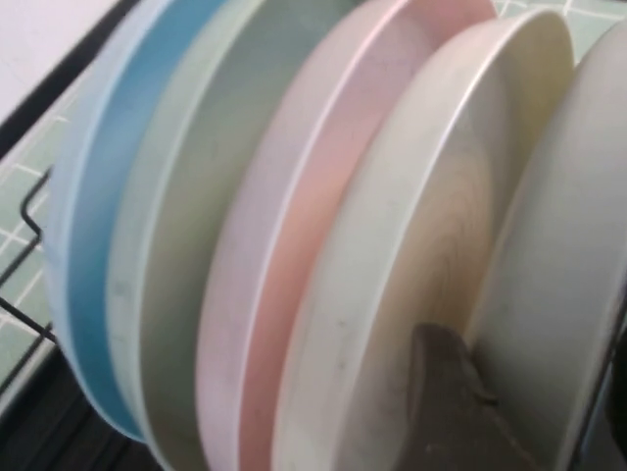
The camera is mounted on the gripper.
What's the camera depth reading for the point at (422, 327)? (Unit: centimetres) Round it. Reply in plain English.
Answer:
From the viewpoint of this photo, the point at (422, 327) is 11cm away.
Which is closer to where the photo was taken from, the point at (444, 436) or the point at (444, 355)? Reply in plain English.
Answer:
Of the point at (444, 436) and the point at (444, 355), the lower depth value goes to the point at (444, 436).
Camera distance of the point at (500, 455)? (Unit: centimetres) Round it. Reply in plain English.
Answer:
From where the picture was taken, the point at (500, 455) is about 7cm away.
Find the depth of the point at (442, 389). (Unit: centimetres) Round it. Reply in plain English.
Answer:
The camera sees the point at (442, 389) at a depth of 9cm.
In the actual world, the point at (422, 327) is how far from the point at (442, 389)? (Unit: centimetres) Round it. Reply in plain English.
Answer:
The segment joining the point at (422, 327) and the point at (442, 389) has a length of 3cm.
